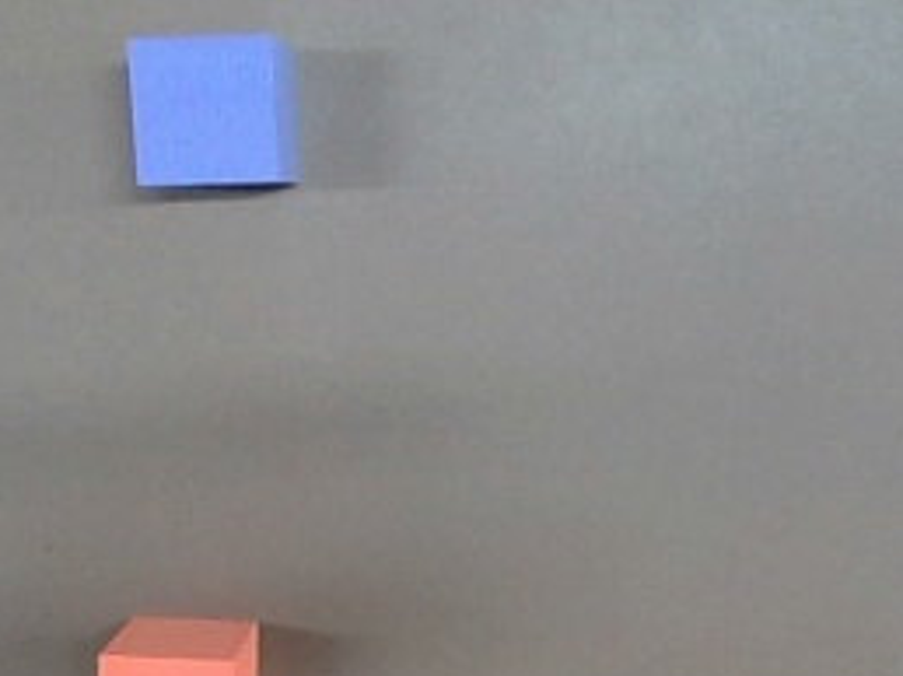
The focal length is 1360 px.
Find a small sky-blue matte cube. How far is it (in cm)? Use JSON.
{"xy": [211, 96], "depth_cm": 55.2}
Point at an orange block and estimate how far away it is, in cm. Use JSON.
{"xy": [173, 674], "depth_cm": 60.2}
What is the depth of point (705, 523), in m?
0.649
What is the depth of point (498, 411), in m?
0.639
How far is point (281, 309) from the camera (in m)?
0.632
